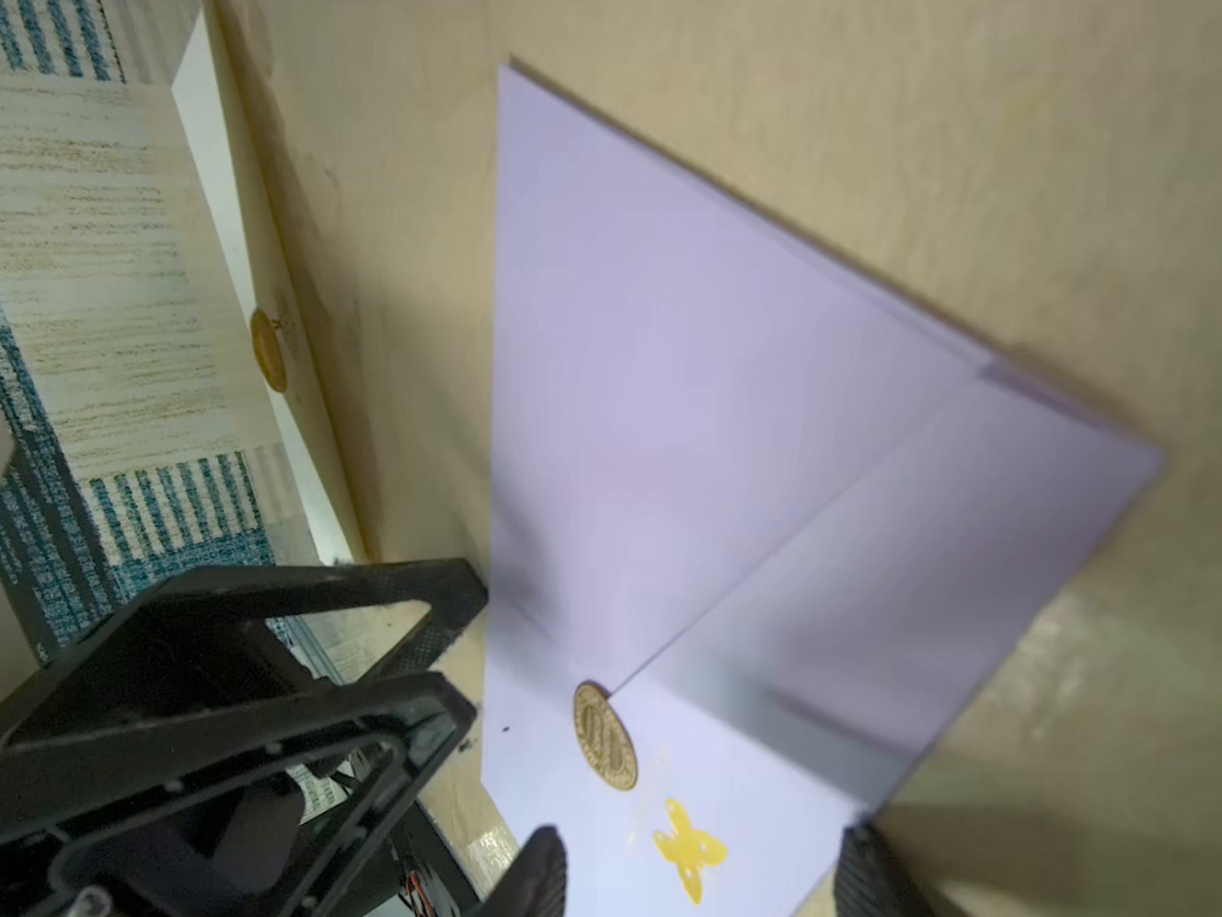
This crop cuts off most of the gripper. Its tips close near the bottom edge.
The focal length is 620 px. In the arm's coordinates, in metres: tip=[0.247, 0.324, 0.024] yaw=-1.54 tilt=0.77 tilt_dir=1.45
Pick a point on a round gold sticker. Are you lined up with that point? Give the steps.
Round gold sticker: at (601, 732)
Spot straight below the gripper: (782, 806)
Offset right in the picture ≈ -0.057 m
Offset up in the picture ≈ -0.017 m (measured in the arm's xy plane; from this camera angle, the point appears above the landing spot)
Picture right, in the arm's axes = (cos(yaw), sin(yaw)) = (cos(-1.54), sin(-1.54)) = (0.031, -1.000)
Picture up, in the arm's axes = (-sin(yaw), cos(yaw)) = (1.000, 0.031)
Move = offset right · picture right + offset up · picture up = -0.057 · (0.031, -1.000) + (-0.017) · (1.000, 0.031) = (-0.019, 0.056) m
Target = tip + move = (0.247, 0.324) + (-0.019, 0.056) = (0.228, 0.380) m
Distance to move = √((-0.019)² + 0.056²) = 0.059 m
Lined up (within 0.02 m)? 0.059 ≥ 0.02, so no
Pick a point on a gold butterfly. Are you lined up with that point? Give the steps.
Gold butterfly: at (693, 847)
Spot straight below the gripper: (782, 806)
Offset right in the picture ≈ -0.024 m
Offset up in the picture ≈ -0.028 m
Picture right, in the arm's axes = (cos(yaw), sin(yaw)) = (cos(-1.54), sin(-1.54)) = (0.031, -1.000)
Picture up, in the arm's axes = (-sin(yaw), cos(yaw)) = (1.000, 0.031)
Move = offset right · picture right + offset up · picture up = -0.024 · (0.031, -1.000) + (-0.028) · (1.000, 0.031) = (-0.029, 0.023) m
Target = tip + move = (0.247, 0.324) + (-0.029, 0.023) = (0.218, 0.347) m
Distance to move = √((-0.029)² + 0.023²) = 0.037 m
Lined up (within 0.02 m)? 0.037 ≥ 0.02, so no
